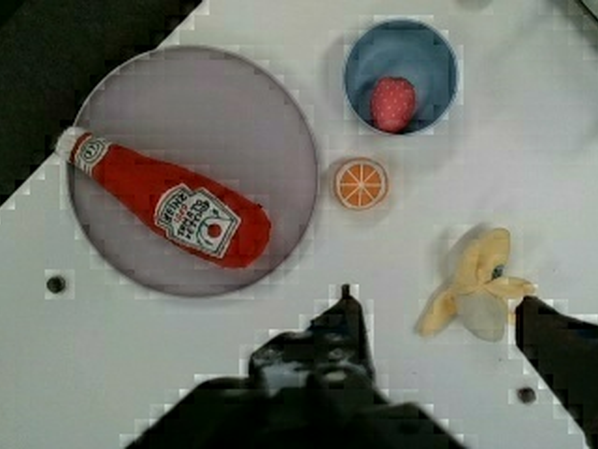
What depth would a depth sensor at the camera report for the spot at pixel (228, 154)? (Unit: m)
=> 0.589
Tell me the distance between the spot at pixel (154, 260) and the banana at (479, 285). (Unit: m)
=> 0.327
Given 1 meter, is the spot at pixel (154, 260) nearer the camera than that? (yes/no)
=> Yes.
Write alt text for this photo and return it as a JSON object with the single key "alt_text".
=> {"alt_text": "Overhead view of a white table with toy food, a plate and a bowl, with dark gripper parts at the edge."}
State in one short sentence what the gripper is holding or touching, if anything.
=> The gripper does not appear to be holding anything.
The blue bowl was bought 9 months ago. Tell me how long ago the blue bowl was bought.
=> 9 months ago
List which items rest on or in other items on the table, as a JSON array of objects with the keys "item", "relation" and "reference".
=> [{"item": "ketchup bottle", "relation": "on", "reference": "plate"}, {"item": "strawberry", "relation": "in", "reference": "bowl"}]
From this vantage point, how far off is the banana at (479, 285)? (Unit: m)
=> 0.572
